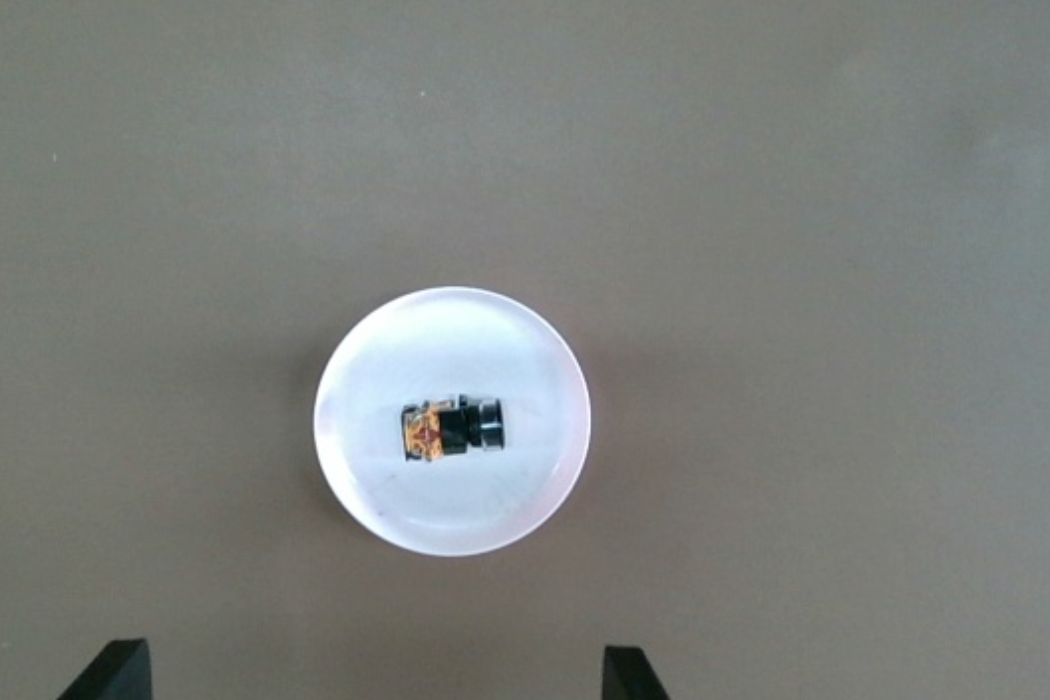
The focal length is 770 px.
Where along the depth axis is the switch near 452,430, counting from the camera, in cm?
Estimated at 50.1cm.
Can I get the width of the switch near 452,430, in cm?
3.5cm
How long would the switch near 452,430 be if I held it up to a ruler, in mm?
I'd say 66mm.
